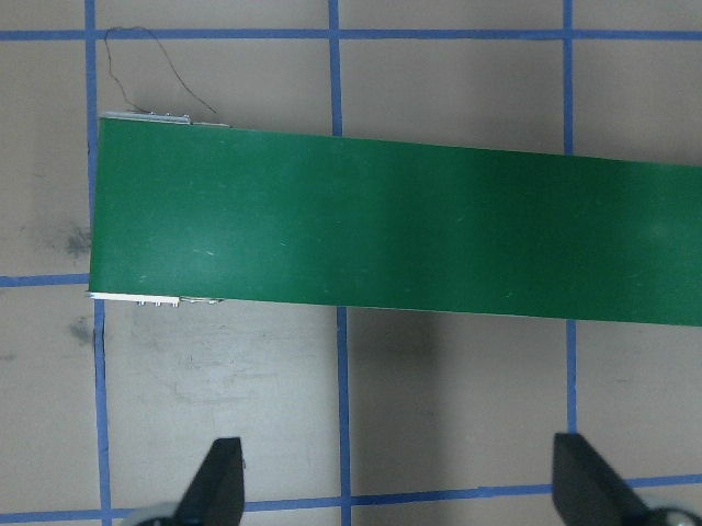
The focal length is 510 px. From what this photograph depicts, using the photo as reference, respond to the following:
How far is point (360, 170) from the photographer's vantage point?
451 mm

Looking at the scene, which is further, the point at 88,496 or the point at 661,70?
the point at 661,70

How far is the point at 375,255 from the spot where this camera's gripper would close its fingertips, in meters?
0.298

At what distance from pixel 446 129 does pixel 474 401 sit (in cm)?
28.6

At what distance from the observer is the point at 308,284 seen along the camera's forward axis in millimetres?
447

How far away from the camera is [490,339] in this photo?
1.750ft

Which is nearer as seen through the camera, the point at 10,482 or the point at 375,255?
the point at 375,255

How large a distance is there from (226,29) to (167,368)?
1.145 ft

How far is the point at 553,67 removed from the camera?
53.5cm

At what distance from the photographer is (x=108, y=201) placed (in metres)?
0.437

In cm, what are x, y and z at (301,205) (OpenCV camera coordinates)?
(-4.8, -5.0, 44.7)

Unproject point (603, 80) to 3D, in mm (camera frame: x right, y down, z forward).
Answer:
(264, -194, 539)

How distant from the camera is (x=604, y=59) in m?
0.539

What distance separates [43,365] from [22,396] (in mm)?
37

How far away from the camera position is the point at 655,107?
0.543 meters

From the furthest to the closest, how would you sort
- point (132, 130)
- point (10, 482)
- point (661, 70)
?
1. point (661, 70)
2. point (10, 482)
3. point (132, 130)

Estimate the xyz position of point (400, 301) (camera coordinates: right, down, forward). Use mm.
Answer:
(40, 35, 452)

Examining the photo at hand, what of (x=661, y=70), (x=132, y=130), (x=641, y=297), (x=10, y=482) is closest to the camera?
(x=132, y=130)

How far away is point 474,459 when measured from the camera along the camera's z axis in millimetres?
534

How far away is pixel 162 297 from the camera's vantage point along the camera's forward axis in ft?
1.440

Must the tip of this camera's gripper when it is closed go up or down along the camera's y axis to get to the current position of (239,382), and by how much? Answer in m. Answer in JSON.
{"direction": "down", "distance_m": 0.065}

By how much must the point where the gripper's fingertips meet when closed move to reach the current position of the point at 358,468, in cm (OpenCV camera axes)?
(-0.9, 15.6, 36.5)

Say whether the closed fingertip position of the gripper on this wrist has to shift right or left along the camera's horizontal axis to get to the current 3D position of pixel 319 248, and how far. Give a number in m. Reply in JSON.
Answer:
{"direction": "left", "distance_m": 0.044}

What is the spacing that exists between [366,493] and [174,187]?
14.14 inches

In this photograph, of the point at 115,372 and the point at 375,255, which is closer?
the point at 375,255

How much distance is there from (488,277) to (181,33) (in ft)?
1.270

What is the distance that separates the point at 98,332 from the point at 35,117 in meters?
0.222
